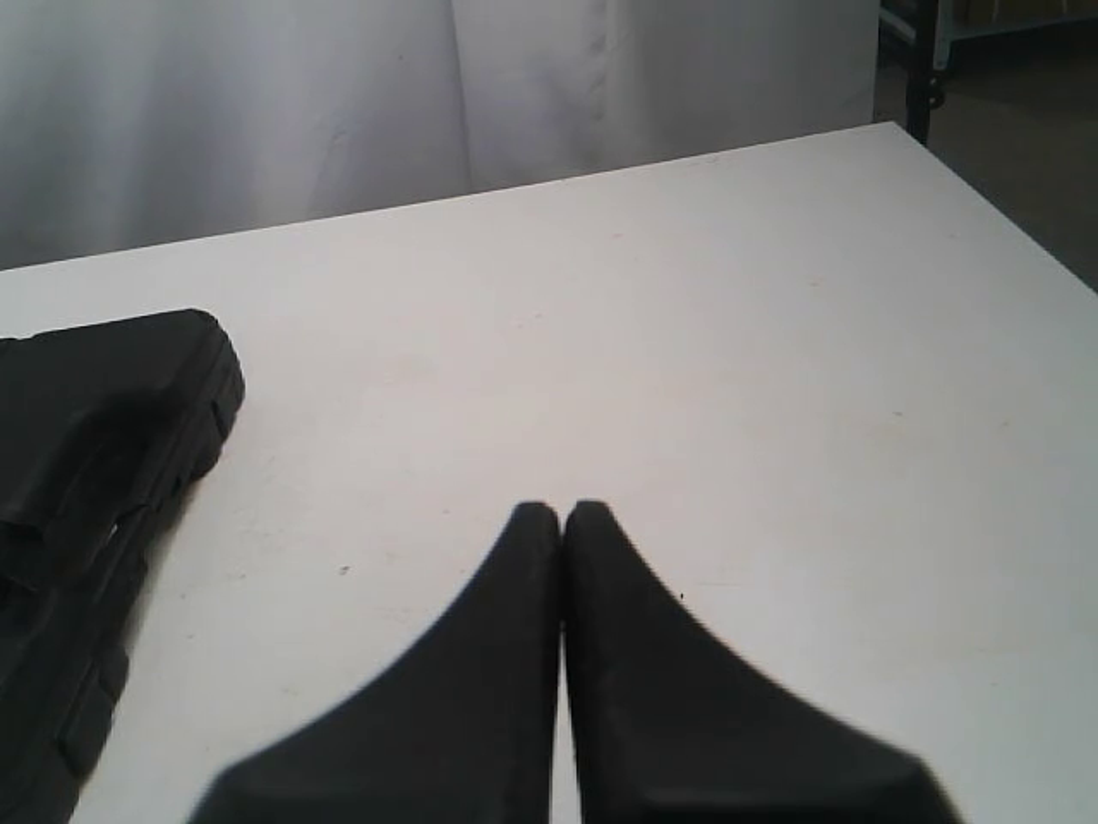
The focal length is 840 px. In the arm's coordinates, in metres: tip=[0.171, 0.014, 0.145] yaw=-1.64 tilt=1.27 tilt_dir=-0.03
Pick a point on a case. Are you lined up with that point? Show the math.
Case: at (102, 430)
Going straight down, the gripper lands: below the image
Error right in the image: about -0.227 m
Error up in the image: about 0.228 m
Image right, in the arm's axes = (cos(yaw), sin(yaw)) = (cos(-1.64), sin(-1.64)) = (-0.069, -0.998)
Image up, in the arm's axes = (-sin(yaw), cos(yaw)) = (0.998, -0.069)
Move = error right * image right + error up * image up = -0.227 * (-0.069, -0.998) + 0.228 * (0.998, -0.069) = (0.243, 0.211) m
New position = tip + move = (0.171, 0.014) + (0.243, 0.211) = (0.414, 0.225) m
Distance to move = sqrt(0.243^2 + 0.211^2) = 0.322 m
Lined up (within 0.02 m)? 0.322 >= 0.02, so no
